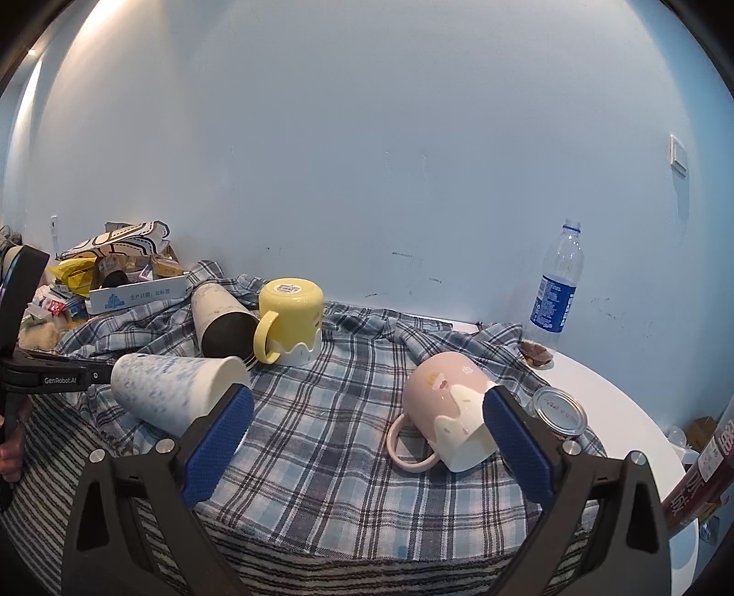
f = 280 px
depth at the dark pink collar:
not in view
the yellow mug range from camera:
31.9 cm
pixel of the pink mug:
(x=452, y=413)
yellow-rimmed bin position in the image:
not in this picture
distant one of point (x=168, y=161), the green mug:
not found
